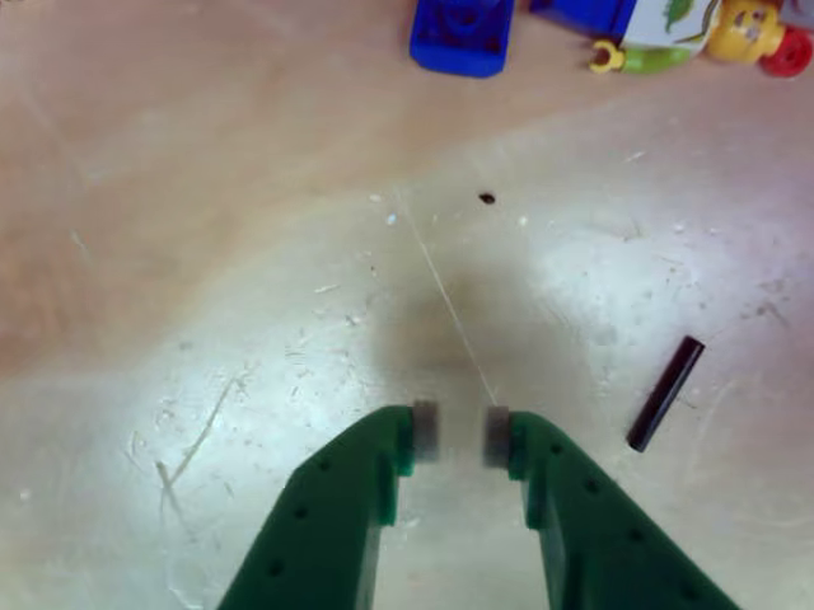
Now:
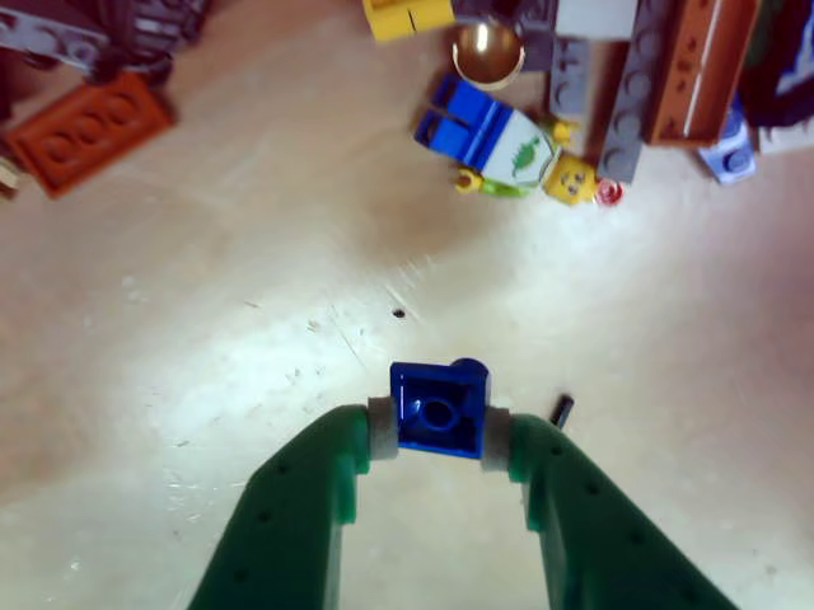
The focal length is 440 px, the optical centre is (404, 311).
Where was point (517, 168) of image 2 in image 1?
moved
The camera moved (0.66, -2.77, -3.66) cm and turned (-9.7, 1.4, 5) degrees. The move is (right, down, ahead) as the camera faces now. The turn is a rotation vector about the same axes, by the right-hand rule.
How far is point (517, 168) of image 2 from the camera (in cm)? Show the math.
Same point in image 1: it moved, so can't triangulate
Depth by eye ≈ 16.0 cm
